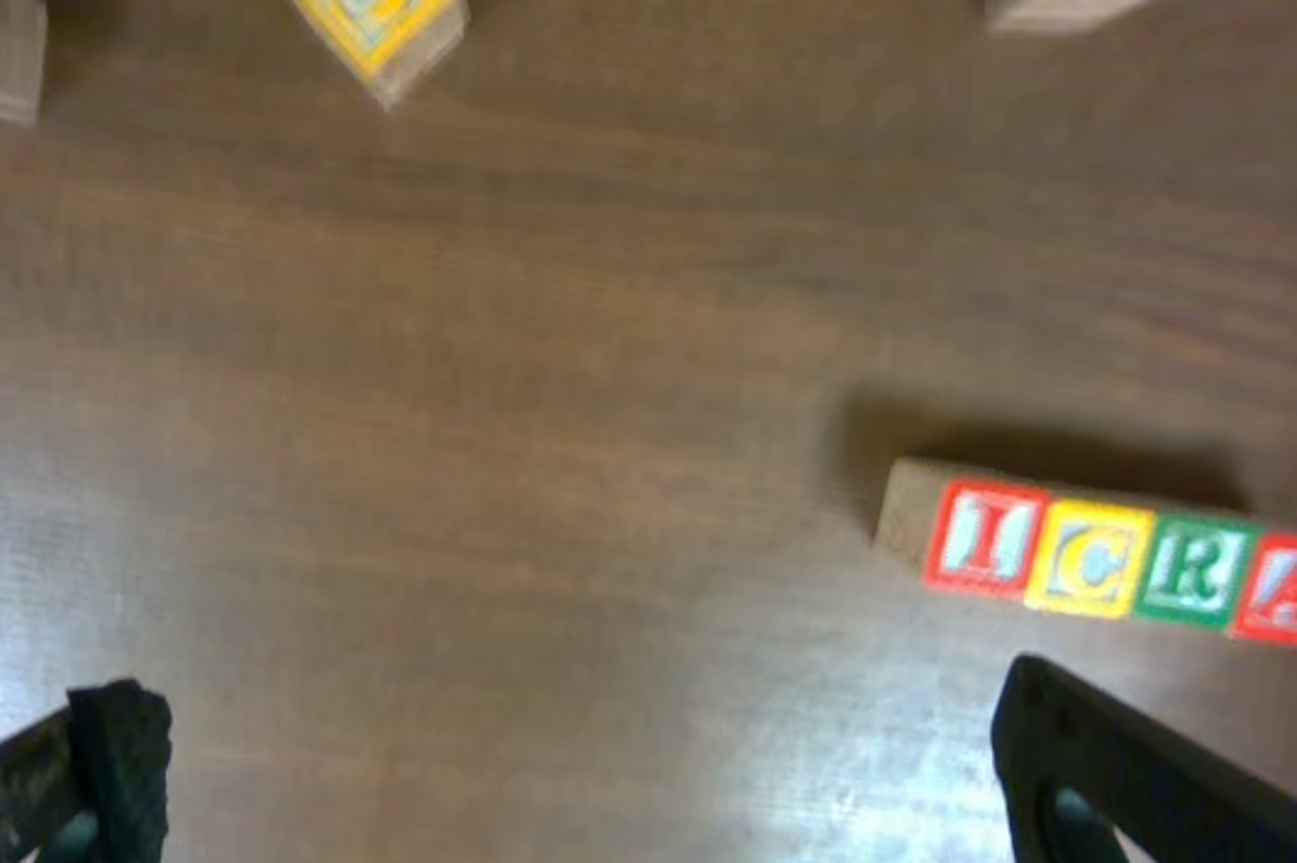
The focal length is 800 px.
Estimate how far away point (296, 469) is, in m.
0.230
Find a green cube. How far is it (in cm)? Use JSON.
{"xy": [1203, 547], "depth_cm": 21.7}
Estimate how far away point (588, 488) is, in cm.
23.6
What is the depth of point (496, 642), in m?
0.242
